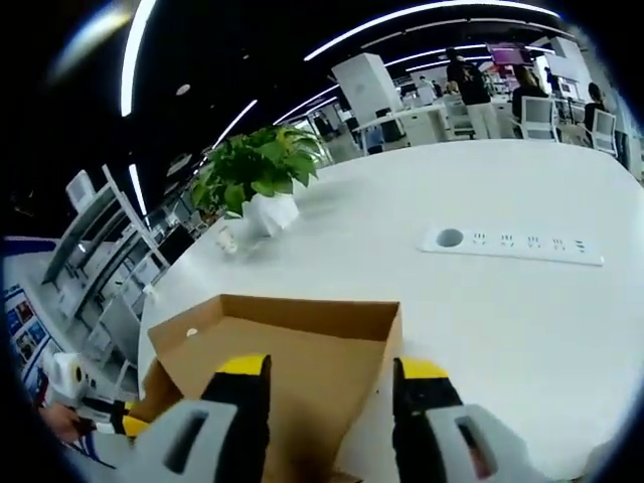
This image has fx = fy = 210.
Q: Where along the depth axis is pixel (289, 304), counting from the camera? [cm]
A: 24.4 cm
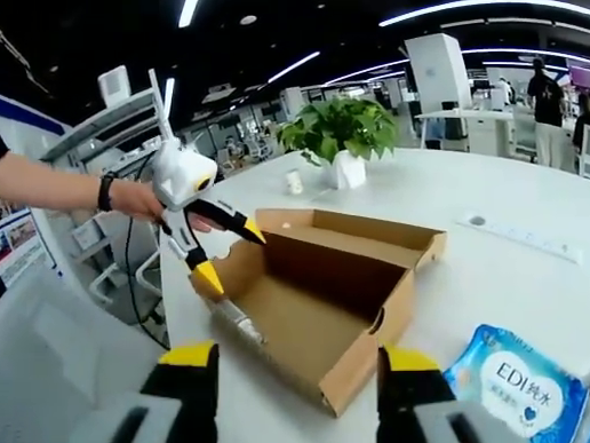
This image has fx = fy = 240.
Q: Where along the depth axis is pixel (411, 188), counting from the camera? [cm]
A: 64.6 cm
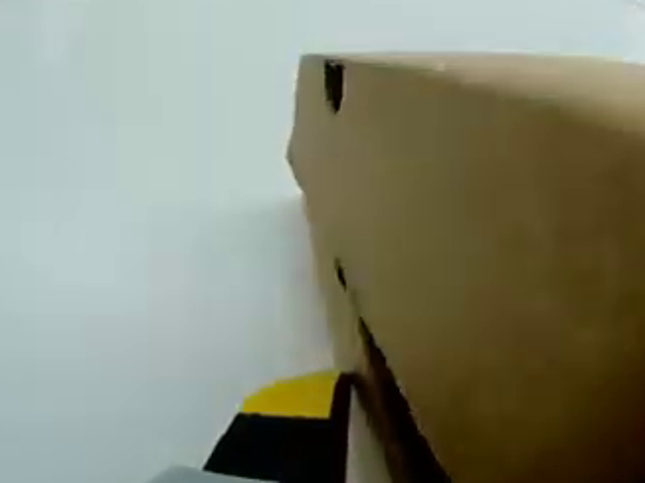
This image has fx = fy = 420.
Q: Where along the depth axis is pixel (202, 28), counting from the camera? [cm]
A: 28.7 cm
